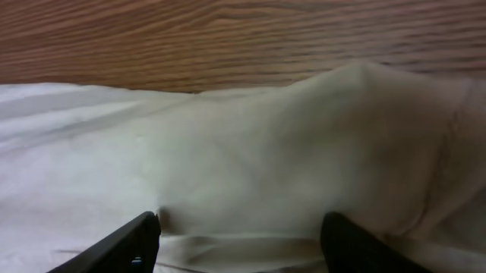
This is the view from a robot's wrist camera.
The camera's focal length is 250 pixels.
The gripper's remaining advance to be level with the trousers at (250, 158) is 2.3 cm.
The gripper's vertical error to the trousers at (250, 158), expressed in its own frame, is 1.6 cm up.
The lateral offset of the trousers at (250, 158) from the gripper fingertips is 0.5 cm right.
